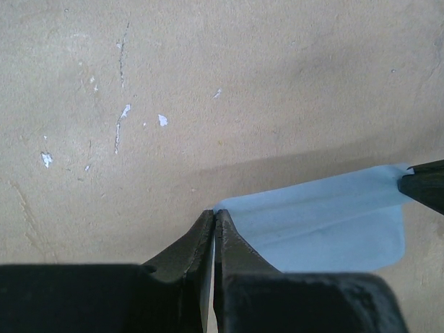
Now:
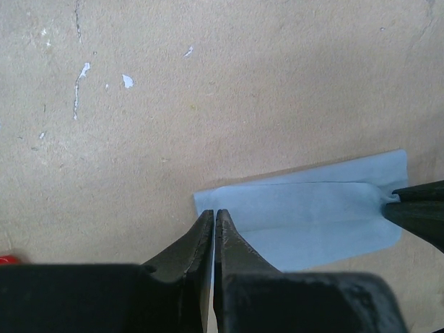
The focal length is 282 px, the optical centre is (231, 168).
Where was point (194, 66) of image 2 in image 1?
[222, 106]
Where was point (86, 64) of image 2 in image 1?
[127, 106]
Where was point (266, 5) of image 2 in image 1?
[287, 51]
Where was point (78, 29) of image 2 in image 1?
[121, 76]
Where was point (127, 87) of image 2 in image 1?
[162, 125]
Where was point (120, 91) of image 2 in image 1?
[156, 129]
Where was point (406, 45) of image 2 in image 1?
[415, 84]
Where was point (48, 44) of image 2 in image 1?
[96, 89]
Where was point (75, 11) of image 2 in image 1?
[119, 61]
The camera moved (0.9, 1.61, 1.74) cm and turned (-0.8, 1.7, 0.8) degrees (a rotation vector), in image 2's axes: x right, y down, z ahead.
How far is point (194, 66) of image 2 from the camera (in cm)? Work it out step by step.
Match in image 1: (222, 106)
Lens distortion: small
Without the rotation = (222, 106) rotated by (0.8, -1.7, -0.8) degrees = (213, 102)
Disparity in y = 102 - 66 = 36 px
Pixels from centre = 102 - 168 = -66 px
Depth = (focal length * move down - pixels from centre * move ahead) / disparity = (282 * 1.61 - (-66) * 1.74) / 36 = (454.02 - (-114.84)) / 36 = 568.86 / 36 = 15.8 cm
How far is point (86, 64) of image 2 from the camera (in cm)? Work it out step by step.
Match in image 1: (127, 106)
Lens distortion: small
Without the rotation = (127, 106) rotated by (0.8, -1.7, -0.8) degrees = (116, 103)
Disparity in y = 103 - 64 = 39 px
Pixels from centre = 103 - 168 = -65 px
Depth = (focal length * move down - pixels from centre * move ahead) / disparity = (282 * 1.61 - (-65) * 1.74) / 39 = (454.02 - (-113.1)) / 39 = 567.12 / 39 = 14.5 cm
